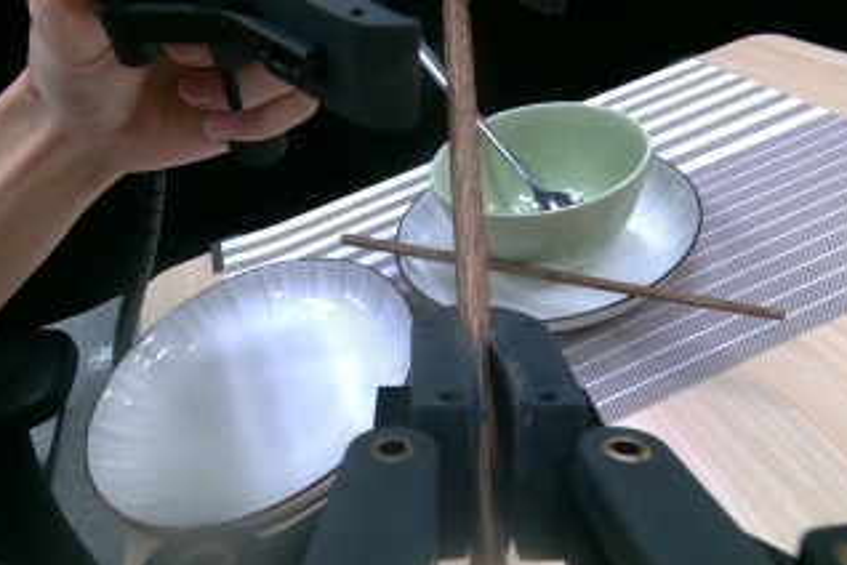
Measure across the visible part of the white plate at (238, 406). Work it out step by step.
Physical size: about 17.7 cm
Edge pixels: (153, 527), (340, 261)
Apparent size = sqrt((340 - 153)^2 + (527 - 261)^2) = 325 px
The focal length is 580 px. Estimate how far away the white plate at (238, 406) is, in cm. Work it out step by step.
Depth = focal length * physical size / apparent size = 580 * 17.7 / 325 = 31.6 cm
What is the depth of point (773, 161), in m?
0.387
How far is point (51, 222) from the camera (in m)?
0.270
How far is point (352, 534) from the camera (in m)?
0.057
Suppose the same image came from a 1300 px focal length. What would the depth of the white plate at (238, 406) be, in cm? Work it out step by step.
Depth = focal length * physical size / apparent size = 1300 * 17.7 / 325 = 70.8 cm
